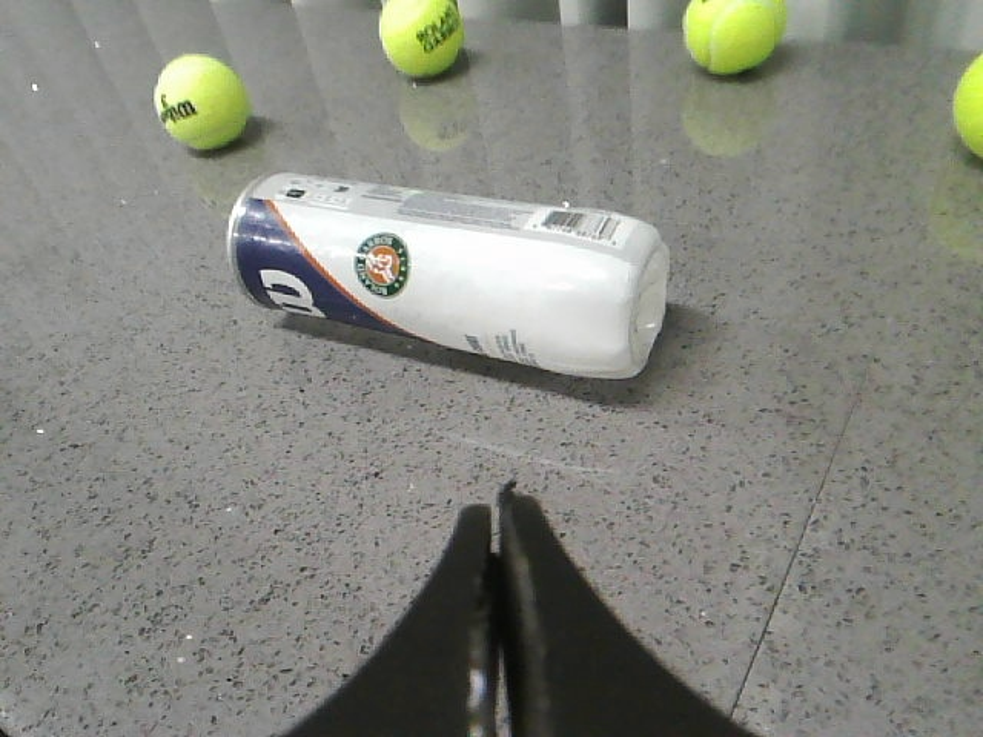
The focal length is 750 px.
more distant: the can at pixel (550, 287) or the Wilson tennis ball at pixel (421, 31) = The Wilson tennis ball.
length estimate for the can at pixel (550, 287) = 21.1 cm.
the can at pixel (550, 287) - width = 6.8 cm.
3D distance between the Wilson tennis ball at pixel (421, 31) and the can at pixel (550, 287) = 37.4 cm.
